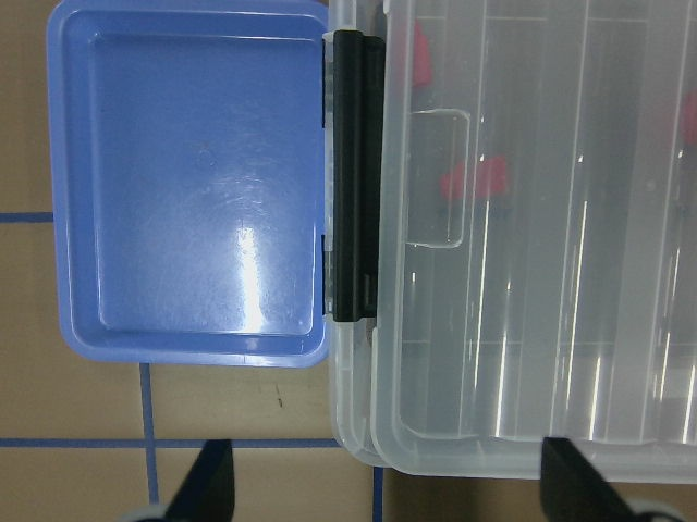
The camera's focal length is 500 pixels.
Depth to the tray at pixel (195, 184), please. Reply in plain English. 48.5 cm.
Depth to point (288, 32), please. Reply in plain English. 46.2 cm.
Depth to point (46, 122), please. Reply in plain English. 47.9 cm.
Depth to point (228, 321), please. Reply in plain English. 50.3 cm.
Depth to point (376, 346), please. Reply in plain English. 32.9 cm.
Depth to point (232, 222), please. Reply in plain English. 48.9 cm.
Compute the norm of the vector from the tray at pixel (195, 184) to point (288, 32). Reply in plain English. 16.6 cm
